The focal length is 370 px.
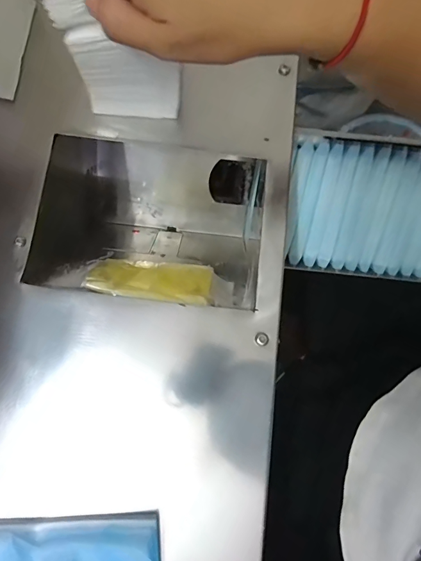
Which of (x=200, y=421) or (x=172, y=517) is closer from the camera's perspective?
(x=172, y=517)

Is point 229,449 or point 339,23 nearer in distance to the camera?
point 339,23

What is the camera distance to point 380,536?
0.304 meters

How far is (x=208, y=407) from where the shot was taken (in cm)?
50.7

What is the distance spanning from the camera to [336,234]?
0.386m

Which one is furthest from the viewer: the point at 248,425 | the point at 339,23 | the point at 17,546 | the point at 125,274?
the point at 248,425

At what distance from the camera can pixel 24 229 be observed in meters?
0.283

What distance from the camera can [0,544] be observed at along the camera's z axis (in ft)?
0.703

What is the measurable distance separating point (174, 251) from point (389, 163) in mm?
219

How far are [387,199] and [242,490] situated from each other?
1.269ft

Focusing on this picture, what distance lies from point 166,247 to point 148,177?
3.72 inches

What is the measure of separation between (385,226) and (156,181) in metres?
0.253

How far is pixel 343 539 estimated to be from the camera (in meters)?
0.314

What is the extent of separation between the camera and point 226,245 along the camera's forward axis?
0.449 meters

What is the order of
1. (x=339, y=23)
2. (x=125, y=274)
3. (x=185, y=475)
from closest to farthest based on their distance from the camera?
(x=339, y=23)
(x=125, y=274)
(x=185, y=475)

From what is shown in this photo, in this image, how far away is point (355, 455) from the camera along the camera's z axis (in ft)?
1.100

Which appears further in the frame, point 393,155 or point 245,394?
point 245,394

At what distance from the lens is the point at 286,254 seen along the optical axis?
0.392 m

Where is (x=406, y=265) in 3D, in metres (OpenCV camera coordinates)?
(0.202, -0.015, 0.395)

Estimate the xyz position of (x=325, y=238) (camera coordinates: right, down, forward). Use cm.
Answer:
(11.6, -4.3, 38.8)

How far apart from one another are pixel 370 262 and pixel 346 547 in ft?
0.855

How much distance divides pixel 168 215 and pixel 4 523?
1.108ft

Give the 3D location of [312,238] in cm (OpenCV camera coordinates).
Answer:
(10.3, -4.3, 38.7)
